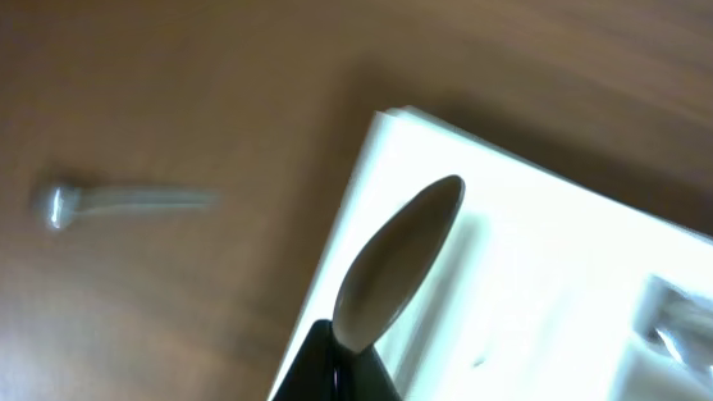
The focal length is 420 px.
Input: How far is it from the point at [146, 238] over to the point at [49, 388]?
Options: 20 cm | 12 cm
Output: 12 cm
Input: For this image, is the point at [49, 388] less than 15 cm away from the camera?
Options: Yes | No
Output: No
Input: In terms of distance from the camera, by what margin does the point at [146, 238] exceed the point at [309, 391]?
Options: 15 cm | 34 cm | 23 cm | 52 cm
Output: 23 cm
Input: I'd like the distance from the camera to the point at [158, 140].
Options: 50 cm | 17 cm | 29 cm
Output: 29 cm
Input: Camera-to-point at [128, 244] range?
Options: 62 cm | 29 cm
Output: 29 cm
